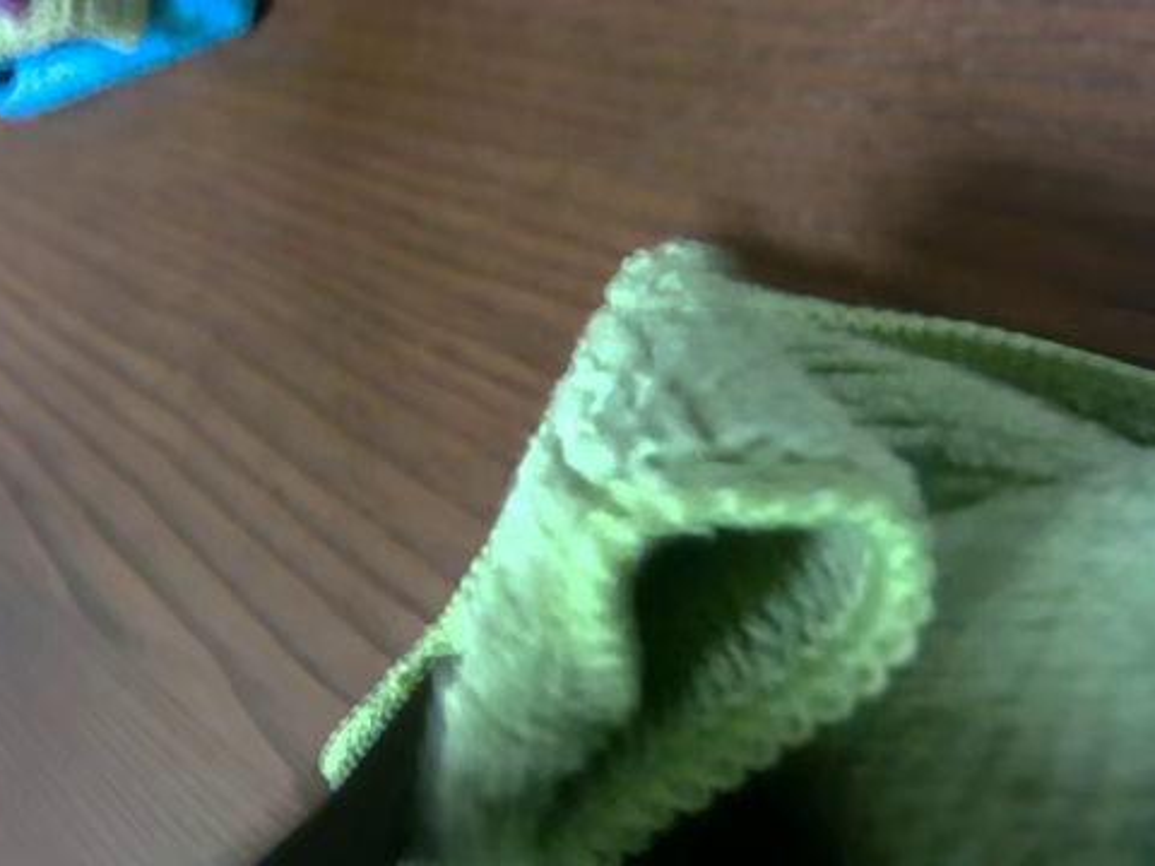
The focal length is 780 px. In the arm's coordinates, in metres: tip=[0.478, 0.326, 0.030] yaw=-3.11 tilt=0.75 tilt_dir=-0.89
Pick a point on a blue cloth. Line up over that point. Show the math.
Blue cloth: at (22, 87)
Where the gripper would land: (641, 674)
Offset right in the image: about -0.180 m
Offset up in the image: about 0.149 m
Image right, in the arm's axes = (cos(yaw), sin(yaw)) = (cos(-3.11), sin(-3.11)) = (-1.000, -0.032)
Image up, in the arm's axes = (-sin(yaw), cos(yaw)) = (0.032, -1.000)
Move = offset right * image right + offset up * image up = -0.180 * (-1.000, -0.032) + 0.149 * (0.032, -1.000) = (0.185, -0.143) m
New position = tip + move = (0.478, 0.326) + (0.185, -0.143) = (0.663, 0.183) m
Distance to move = sqrt(0.185^2 + (-0.143)^2) = 0.234 m
Lined up already (within 0.02 m)? 0.234 >= 0.02, so no
